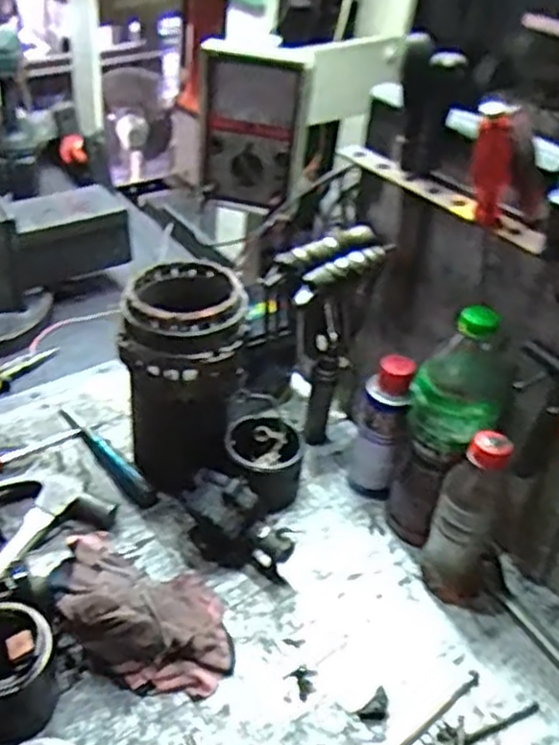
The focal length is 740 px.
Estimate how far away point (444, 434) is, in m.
0.674
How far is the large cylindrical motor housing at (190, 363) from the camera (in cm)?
80.6
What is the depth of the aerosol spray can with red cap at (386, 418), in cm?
78.7
